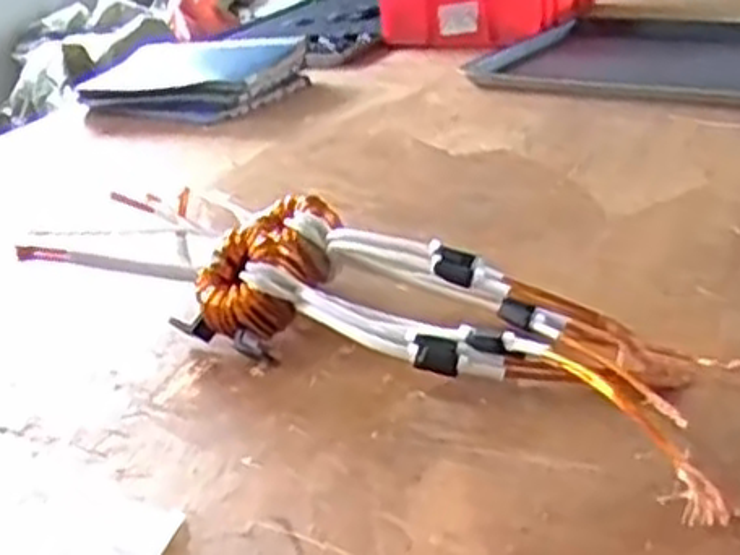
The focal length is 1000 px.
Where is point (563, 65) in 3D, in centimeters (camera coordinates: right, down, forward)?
(26.9, -29.4, 139.6)

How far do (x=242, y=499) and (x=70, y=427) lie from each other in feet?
0.564

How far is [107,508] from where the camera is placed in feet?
2.040

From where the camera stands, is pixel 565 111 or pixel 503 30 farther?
pixel 503 30

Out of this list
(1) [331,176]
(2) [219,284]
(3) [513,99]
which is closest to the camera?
(2) [219,284]

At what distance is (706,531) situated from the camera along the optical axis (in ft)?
1.809

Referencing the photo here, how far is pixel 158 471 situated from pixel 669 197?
56.6cm

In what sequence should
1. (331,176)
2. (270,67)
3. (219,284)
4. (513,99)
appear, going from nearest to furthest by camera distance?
(219,284) → (331,176) → (513,99) → (270,67)

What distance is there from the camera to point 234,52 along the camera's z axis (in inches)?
62.46

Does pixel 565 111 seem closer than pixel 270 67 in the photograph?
Yes

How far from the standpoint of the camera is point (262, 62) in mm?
1572

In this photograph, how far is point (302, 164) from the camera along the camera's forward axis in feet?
4.007

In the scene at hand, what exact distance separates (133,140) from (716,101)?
749 millimetres

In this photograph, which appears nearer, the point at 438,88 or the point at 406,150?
the point at 406,150

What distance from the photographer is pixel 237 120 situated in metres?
1.426

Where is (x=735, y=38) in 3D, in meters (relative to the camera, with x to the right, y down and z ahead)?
(0.533, -0.349, 1.473)

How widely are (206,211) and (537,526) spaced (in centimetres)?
56.2

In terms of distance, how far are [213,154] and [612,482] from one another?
2.702 ft

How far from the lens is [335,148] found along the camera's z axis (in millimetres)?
1263

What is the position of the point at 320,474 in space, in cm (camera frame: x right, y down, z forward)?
(-3.2, 12.6, 64.0)

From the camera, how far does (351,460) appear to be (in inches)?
25.84

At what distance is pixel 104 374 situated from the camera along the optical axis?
0.789m

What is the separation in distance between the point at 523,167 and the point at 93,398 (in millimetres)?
550
